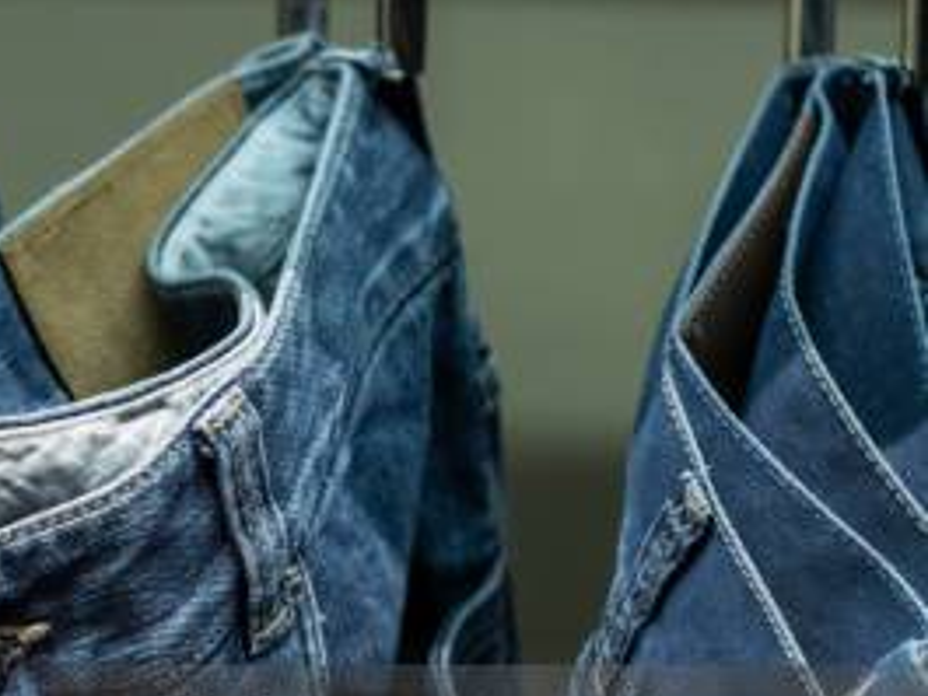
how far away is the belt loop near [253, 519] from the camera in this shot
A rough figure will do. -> I'd say 0.94 m.
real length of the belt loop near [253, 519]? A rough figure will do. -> Estimated 0.05 m.
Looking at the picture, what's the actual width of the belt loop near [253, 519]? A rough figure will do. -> That'd be about 0.01 m.
